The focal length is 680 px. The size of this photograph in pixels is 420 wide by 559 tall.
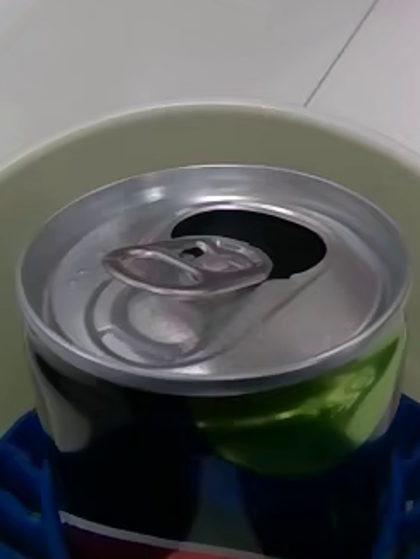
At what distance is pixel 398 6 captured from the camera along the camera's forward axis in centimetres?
52.9

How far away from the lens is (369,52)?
1.676 ft

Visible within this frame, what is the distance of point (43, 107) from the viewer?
1.684 ft

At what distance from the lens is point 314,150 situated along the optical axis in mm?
226

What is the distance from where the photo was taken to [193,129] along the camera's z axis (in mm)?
231

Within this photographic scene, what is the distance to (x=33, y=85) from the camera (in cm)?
52.3

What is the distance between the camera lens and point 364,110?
19.26 inches

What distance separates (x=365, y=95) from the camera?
495 mm

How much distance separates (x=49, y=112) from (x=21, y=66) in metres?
0.056

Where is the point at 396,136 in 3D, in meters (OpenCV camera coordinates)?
(0.136, -0.104, 0.478)

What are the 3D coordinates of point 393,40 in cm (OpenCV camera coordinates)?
(14.6, -19.0, 51.4)

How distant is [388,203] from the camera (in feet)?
0.740

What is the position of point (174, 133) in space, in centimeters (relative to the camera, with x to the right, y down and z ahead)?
(-1.2, -5.1, 23.1)
